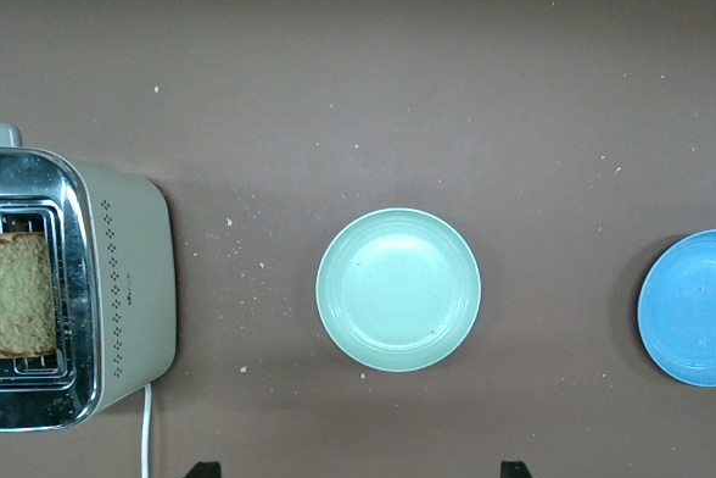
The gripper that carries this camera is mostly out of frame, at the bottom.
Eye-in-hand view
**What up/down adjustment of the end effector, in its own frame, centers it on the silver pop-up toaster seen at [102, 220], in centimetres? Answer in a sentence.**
The gripper's vertical error to the silver pop-up toaster seen at [102, 220], expressed in its own frame, is 10.5 centimetres up.

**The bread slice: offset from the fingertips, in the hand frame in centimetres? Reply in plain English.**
To get to the bread slice: 30.1 centimetres left, 2.5 centimetres up and 23.6 centimetres forward.

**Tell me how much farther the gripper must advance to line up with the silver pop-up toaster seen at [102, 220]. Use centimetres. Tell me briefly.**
Roughly 26.9 centimetres.

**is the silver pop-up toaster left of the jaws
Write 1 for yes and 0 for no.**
1

